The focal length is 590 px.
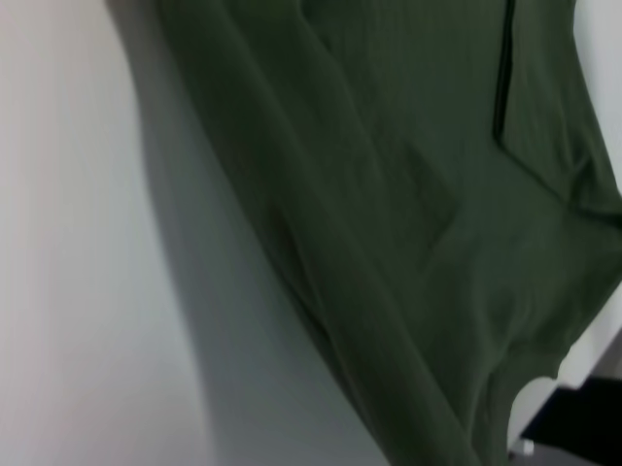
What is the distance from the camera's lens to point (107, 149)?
17.8 cm

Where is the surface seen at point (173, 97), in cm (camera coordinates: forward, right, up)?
(19.7, -4.3, 4.6)

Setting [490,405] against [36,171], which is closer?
[36,171]

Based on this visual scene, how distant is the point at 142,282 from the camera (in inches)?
7.27

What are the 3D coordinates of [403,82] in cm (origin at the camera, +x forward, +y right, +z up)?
(30.7, 5.1, 8.0)

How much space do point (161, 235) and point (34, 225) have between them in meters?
0.041

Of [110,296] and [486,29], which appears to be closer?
[110,296]

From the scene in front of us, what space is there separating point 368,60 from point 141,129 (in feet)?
0.451

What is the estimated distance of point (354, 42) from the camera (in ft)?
0.908

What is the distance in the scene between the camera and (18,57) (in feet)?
0.521

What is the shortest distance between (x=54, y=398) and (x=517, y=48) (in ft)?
1.243

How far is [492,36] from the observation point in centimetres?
39.3

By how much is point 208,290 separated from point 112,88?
0.072 metres

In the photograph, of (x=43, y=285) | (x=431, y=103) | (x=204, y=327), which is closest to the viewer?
(x=43, y=285)

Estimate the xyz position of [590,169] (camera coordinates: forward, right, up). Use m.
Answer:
(0.479, 0.229, 0.054)

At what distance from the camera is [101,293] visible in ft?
0.571

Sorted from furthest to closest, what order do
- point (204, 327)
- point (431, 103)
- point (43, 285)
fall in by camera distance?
point (431, 103)
point (204, 327)
point (43, 285)

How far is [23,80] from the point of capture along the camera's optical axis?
0.524 feet

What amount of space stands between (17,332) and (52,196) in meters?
0.038

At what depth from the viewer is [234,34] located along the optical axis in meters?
0.212

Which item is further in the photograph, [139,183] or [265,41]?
[265,41]

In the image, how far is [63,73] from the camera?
0.168 meters

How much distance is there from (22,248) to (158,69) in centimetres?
7.3
